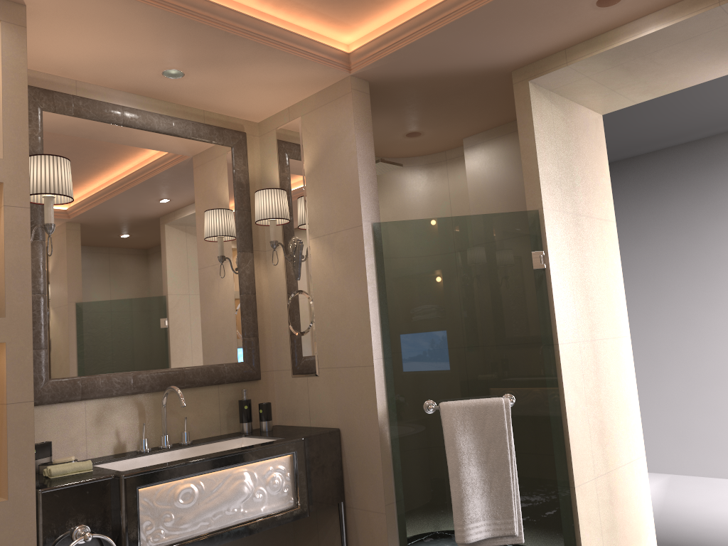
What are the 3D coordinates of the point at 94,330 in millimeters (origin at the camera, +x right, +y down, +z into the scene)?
(-1146, 247, 2685)

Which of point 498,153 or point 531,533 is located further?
point 531,533

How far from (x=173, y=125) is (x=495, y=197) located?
193 cm

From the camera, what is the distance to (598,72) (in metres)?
2.97

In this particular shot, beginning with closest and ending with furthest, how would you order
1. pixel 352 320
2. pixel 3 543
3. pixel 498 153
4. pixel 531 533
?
pixel 3 543
pixel 352 320
pixel 498 153
pixel 531 533

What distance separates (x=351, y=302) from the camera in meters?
2.93

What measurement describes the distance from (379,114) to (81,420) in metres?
2.15

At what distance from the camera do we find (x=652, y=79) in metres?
3.11

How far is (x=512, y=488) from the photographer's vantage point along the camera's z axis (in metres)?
2.73

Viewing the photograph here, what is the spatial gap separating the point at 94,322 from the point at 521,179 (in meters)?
2.46

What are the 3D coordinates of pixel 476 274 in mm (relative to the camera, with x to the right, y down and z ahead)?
(1142, 18, 6387)

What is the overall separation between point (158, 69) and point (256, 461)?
1.73m

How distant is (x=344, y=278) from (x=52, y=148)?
1.38 m

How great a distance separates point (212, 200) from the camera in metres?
3.19

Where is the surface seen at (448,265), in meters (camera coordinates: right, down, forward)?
(0.87, -0.08, 6.50)

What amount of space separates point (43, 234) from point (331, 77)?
1447 millimetres

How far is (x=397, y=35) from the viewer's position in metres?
2.71

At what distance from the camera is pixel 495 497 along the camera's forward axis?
8.93ft

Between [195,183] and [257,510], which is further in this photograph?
[195,183]

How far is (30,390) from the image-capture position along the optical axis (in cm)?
204

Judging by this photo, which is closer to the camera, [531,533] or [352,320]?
[352,320]

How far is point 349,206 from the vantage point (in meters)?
2.95

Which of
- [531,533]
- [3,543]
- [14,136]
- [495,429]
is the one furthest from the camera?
[531,533]
